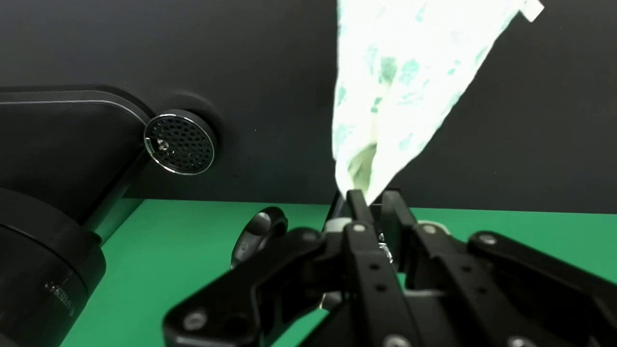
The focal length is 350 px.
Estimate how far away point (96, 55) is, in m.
0.422
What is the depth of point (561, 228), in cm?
52.0
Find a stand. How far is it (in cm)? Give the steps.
Location: (256, 236)
Endpoints: (233, 249), (284, 214)
Size in the image = √((284 − 233)² + (249 − 214)²) = 62 px
Actual size ≈ 5.4 cm
Depth = focal length × actual size ÷ size in the image = 350 × 5.4 ÷ 62 = 30.5 cm
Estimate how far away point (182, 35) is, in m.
0.399
